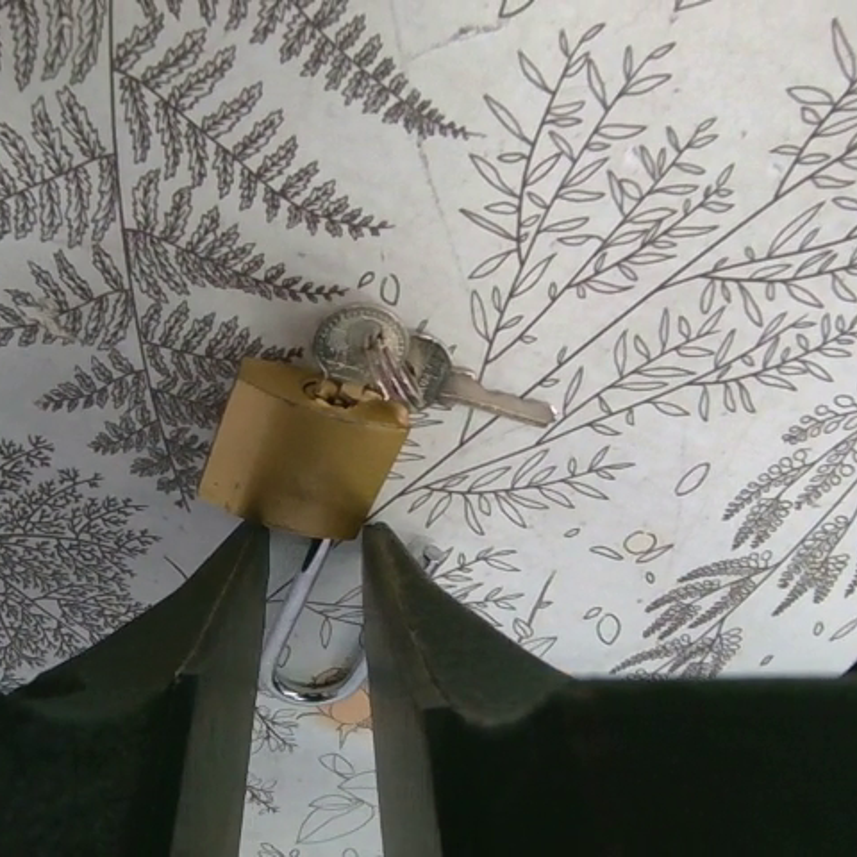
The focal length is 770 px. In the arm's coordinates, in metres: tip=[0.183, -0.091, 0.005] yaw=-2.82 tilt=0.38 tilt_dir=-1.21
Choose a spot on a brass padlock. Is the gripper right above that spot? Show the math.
Brass padlock: pixel (307, 447)
Where the gripper would land: (315, 533)
Offset right in the picture ≈ -0.001 m
Offset up in the picture ≈ 0.026 m
Picture right, in the arm's axes = (cos(yaw), sin(yaw)) = (cos(-2.82), sin(-2.82)) = (-0.949, -0.316)
Picture up, in the arm's axes = (-sin(yaw), cos(yaw)) = (0.316, -0.949)
Move = offset right · picture right + offset up · picture up = -0.001 · (-0.949, -0.316) + 0.026 · (0.316, -0.949) = (0.009, -0.024) m
New position = tip + move = (0.183, -0.091) + (0.009, -0.024) = (0.192, -0.115) m
Distance to move = √(0.009² + (-0.024)²) = 0.026 m
Lined up (within 0.02 m)? 0.026 ≥ 0.02, so no
